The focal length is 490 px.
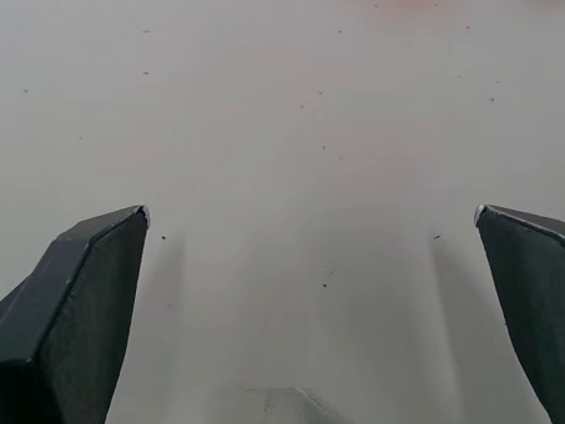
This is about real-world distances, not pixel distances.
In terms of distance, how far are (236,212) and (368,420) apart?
6.4 centimetres

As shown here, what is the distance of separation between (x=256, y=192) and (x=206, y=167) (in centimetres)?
1.8

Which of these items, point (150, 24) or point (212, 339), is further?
point (150, 24)

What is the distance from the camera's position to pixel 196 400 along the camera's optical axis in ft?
0.379

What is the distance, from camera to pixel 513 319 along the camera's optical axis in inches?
3.60

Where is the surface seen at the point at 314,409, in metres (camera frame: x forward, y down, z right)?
(0.114, 0.045, 0.007)

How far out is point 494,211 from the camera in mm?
99

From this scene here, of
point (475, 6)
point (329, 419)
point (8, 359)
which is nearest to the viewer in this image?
point (8, 359)

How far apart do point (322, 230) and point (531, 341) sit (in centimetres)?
6.4

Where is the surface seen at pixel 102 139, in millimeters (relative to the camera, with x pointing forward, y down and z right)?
(158, -24, -58)

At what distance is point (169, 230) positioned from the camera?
140mm

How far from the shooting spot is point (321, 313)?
0.413 ft

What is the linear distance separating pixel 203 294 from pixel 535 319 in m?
0.078

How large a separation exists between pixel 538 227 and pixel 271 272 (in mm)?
68

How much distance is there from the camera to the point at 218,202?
0.471 ft

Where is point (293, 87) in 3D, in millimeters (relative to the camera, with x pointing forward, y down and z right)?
(166, -42, 4)

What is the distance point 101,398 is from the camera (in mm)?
75

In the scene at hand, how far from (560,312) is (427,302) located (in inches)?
2.06

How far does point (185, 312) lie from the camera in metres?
0.127

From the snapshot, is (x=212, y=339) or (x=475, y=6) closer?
(x=212, y=339)

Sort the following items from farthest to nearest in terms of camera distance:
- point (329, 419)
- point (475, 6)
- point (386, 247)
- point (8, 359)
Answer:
point (475, 6) > point (386, 247) > point (329, 419) > point (8, 359)

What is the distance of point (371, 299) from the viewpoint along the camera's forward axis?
128 millimetres

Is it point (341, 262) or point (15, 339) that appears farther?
point (341, 262)
